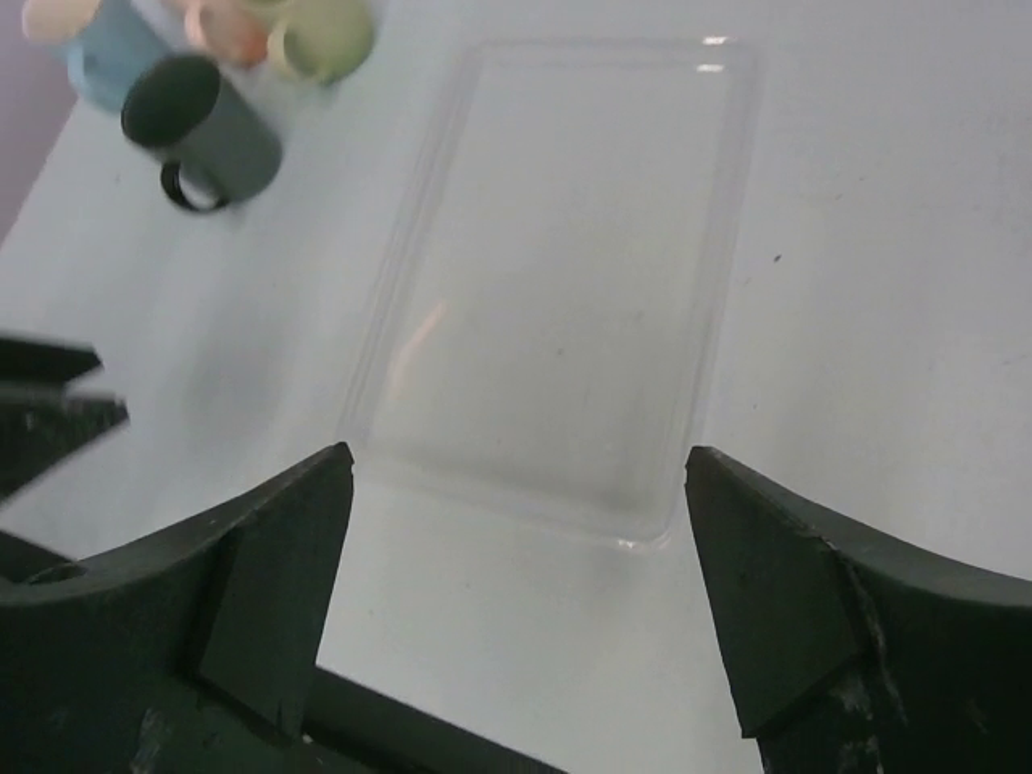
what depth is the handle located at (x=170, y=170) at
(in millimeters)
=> 473 mm
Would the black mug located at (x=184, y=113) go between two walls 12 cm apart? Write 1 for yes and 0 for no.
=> 1
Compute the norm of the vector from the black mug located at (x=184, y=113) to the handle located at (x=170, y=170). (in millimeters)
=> 72 mm
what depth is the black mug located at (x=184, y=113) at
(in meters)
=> 0.511 m
